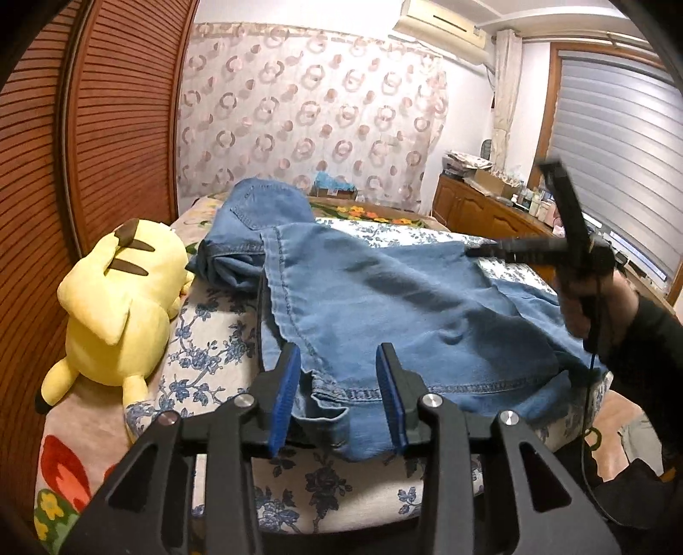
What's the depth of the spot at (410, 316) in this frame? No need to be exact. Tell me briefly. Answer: Approximately 9 inches.
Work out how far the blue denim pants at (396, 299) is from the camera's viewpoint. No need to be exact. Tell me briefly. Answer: 10 inches from the camera.
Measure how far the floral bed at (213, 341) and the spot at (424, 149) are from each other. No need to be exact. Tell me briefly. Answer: It's about 92 inches.
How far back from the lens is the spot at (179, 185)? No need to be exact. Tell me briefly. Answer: Its depth is about 71 inches.
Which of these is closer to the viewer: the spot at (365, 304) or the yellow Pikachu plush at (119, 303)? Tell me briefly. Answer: The spot at (365, 304).
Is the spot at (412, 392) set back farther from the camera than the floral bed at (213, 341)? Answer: No.
